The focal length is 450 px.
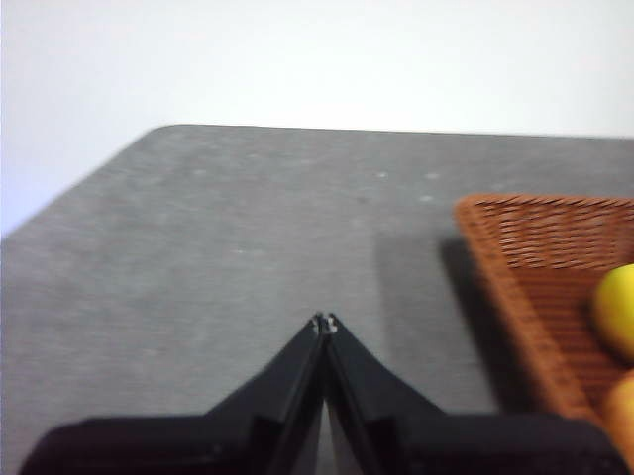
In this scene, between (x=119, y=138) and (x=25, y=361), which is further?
(x=119, y=138)

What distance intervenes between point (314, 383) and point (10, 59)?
80.4cm

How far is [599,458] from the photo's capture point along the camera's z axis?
52 millimetres

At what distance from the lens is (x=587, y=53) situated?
0.69 metres

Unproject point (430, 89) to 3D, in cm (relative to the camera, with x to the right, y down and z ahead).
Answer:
(16.8, -23.7, 71.8)

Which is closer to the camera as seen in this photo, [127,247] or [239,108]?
[127,247]

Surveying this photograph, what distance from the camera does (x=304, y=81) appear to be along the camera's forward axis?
70.8 centimetres

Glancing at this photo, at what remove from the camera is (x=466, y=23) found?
67.1cm

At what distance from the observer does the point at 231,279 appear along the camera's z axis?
37.0cm

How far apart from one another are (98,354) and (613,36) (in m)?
0.80

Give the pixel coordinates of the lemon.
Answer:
(620, 309)

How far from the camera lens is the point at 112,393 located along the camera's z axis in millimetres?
267

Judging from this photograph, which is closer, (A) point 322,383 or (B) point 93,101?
(A) point 322,383

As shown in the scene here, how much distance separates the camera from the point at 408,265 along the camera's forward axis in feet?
1.31

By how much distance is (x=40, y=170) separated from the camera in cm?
76.6

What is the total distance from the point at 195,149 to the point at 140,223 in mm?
236

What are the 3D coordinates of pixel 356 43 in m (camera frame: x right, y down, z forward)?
(0.048, -0.296, 0.683)

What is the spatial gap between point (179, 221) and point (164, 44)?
1.195 feet

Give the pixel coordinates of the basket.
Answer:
[514, 266]
